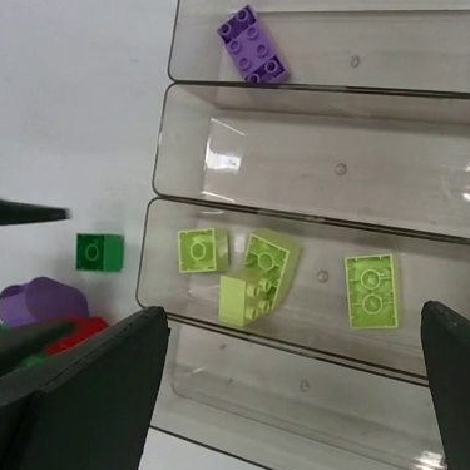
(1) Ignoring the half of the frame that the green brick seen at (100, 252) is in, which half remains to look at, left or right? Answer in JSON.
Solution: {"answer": "right"}
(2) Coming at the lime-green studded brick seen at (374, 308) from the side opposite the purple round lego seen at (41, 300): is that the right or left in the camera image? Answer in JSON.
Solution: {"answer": "right"}
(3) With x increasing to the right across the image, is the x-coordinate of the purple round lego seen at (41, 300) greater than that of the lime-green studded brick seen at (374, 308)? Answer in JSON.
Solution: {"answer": "no"}
